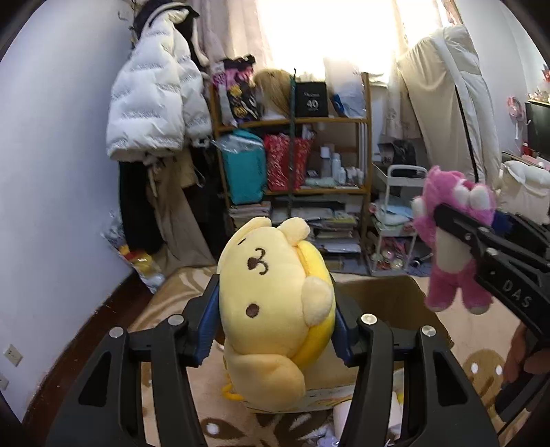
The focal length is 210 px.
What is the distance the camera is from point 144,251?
897mm

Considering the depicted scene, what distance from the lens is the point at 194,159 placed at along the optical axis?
1003mm

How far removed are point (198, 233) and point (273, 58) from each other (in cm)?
98.0

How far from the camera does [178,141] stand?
0.660 meters

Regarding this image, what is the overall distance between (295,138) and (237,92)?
324 millimetres

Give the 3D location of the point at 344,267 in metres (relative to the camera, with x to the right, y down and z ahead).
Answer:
(0.387, 0.232, 1.078)

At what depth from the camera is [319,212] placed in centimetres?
103.9

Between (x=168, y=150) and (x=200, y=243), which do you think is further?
(x=200, y=243)

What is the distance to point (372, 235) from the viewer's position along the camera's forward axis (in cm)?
108.5

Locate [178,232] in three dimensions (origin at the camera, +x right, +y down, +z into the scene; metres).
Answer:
(-0.471, 0.043, 0.993)

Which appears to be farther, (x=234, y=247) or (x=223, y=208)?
(x=223, y=208)

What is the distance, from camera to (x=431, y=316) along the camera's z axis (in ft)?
0.648

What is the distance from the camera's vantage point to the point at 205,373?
254 mm

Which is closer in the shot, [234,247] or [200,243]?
[234,247]

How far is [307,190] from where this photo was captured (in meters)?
0.950

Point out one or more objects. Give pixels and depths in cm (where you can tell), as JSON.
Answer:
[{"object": "wooden shelf", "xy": [309, 165]}, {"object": "yellow plush dog", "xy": [275, 303], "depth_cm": 8.3}, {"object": "open cardboard box", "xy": [385, 299], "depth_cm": 28.1}, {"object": "white cart", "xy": [395, 220], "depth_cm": 79.6}, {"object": "beige patterned rug", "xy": [481, 347]}]

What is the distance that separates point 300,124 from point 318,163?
10.72 inches

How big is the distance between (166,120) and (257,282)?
707 mm
